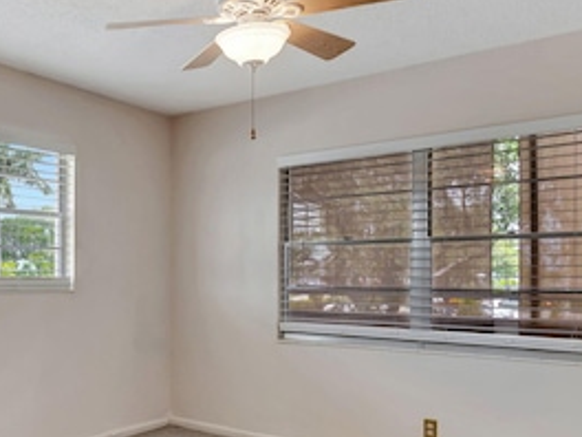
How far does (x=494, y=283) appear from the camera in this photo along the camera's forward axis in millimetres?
3985

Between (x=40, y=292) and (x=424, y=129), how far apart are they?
8.35 feet

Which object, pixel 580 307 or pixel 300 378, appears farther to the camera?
pixel 300 378

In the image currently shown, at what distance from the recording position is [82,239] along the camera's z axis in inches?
168

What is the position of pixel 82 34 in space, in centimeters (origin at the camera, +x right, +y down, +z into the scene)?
(-109, -95, 333)

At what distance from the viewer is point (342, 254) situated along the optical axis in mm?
4490

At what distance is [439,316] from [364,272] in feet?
1.76

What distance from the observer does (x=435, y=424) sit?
4.03 m

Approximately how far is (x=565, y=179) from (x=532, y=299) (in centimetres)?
65

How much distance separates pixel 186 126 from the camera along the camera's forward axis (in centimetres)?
510

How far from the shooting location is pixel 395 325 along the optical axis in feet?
13.9

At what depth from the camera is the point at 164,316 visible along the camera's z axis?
16.3 ft

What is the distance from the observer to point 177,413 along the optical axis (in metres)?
4.96

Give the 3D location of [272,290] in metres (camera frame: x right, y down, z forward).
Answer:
(-0.16, 0.51, 4.66)

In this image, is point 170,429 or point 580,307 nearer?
point 580,307

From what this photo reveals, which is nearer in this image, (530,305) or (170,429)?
(530,305)

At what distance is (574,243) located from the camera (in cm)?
381

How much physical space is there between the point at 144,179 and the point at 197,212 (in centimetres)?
48

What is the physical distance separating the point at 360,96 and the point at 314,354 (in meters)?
1.70

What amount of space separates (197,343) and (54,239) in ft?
4.74

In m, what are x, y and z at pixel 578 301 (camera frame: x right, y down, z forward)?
(1.44, 0.45, 3.78)
